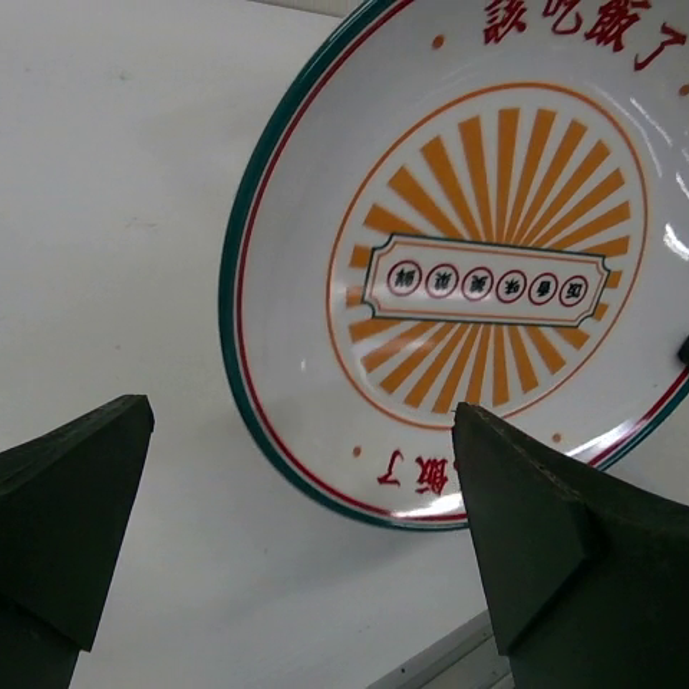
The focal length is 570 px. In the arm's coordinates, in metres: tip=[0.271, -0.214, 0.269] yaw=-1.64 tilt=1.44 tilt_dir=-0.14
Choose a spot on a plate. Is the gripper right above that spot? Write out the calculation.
Plate: at (503, 197)
Spot straight below the gripper: (257, 447)
Offset right in the image: about 0.052 m
Offset up in the image: about 0.071 m
Image right, in the arm's axes = (cos(yaw), sin(yaw)) = (cos(-1.64), sin(-1.64)) = (-0.069, -0.998)
Image up, in the arm's axes = (-sin(yaw), cos(yaw)) = (0.998, -0.069)
Move = offset right * image right + offset up * image up = 0.052 * (-0.069, -0.998) + 0.071 * (0.998, -0.069) = (0.067, -0.057) m
Target = tip + move = (0.271, -0.214) + (0.067, -0.057) = (0.338, -0.271) m
Distance to move = sqrt(0.067^2 + (-0.057)^2) = 0.088 m
Lined up (within 0.02 m)? 0.088 >= 0.02, so no
